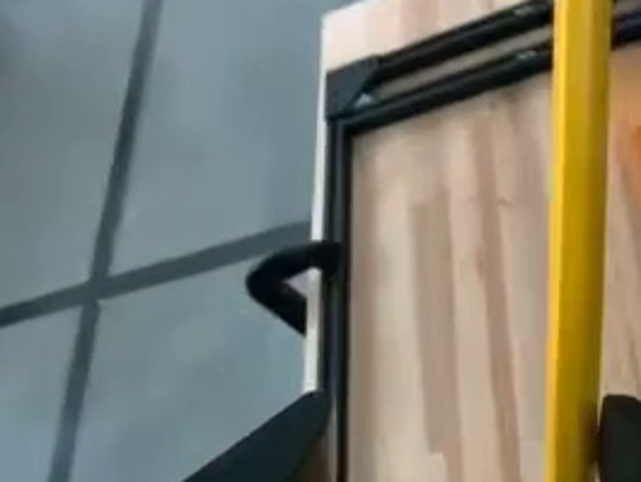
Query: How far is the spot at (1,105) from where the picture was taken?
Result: Maybe 3.29 meters.
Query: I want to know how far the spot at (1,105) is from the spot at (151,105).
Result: I'd say 0.90 meters.
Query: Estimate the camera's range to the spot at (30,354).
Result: About 2.40 meters from the camera.
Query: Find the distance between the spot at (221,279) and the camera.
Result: Roughly 2.11 meters.
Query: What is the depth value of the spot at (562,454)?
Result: Roughly 0.10 meters.
